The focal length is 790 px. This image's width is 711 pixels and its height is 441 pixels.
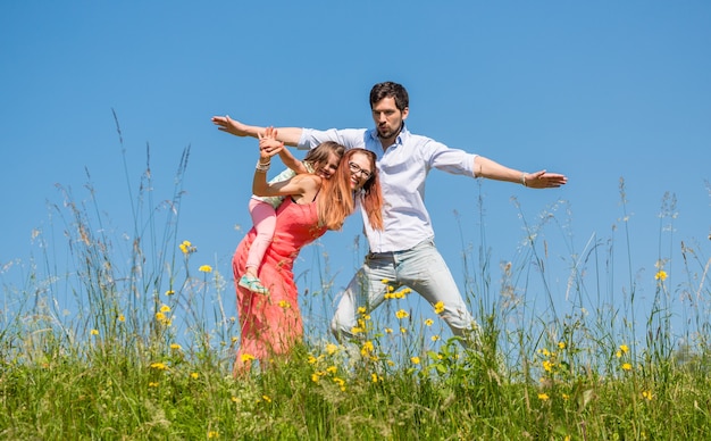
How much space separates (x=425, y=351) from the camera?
4.48 meters

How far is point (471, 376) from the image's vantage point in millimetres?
4375

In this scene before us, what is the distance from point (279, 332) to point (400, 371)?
106 centimetres

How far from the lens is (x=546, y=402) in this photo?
400 cm

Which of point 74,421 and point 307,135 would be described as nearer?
point 74,421

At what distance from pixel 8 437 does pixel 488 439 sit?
2292 millimetres

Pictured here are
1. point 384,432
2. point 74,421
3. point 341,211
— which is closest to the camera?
point 384,432

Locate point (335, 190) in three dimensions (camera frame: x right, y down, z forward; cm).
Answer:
(-14, -22, 571)

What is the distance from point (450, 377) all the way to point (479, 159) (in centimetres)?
211

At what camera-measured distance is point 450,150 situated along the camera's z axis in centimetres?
597

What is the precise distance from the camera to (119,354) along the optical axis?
186 inches

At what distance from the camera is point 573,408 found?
4.03m

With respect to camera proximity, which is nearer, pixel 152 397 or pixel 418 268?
pixel 152 397

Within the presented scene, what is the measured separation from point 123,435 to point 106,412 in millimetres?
448

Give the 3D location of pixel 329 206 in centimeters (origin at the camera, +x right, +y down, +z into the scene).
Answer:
(-18, -10, 564)

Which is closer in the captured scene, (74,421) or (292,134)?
(74,421)

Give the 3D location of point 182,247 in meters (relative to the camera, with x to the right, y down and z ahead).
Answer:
(-1.08, 0.17, 4.88)

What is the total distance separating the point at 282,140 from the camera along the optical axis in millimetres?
6191

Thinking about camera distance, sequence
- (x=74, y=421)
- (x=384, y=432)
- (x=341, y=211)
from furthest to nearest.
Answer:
(x=341, y=211) > (x=74, y=421) > (x=384, y=432)

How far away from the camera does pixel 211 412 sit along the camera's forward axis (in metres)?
3.98

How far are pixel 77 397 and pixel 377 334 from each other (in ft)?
5.58

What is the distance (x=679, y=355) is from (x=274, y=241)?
111 inches

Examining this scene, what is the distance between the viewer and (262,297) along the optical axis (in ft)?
17.8
